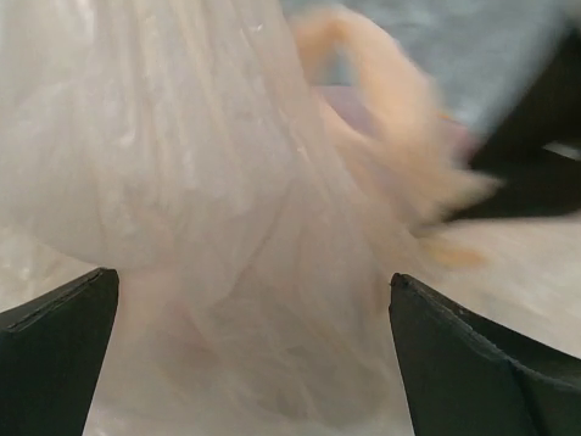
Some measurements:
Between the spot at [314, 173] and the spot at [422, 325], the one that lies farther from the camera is the spot at [314, 173].
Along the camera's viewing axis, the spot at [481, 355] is 8.7 cm out.
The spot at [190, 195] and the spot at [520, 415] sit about 20.1 cm from each other.
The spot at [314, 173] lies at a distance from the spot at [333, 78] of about 12.5 cm.
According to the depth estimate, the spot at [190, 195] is 24.9 cm from the camera.
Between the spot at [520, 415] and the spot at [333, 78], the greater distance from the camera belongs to the spot at [333, 78].
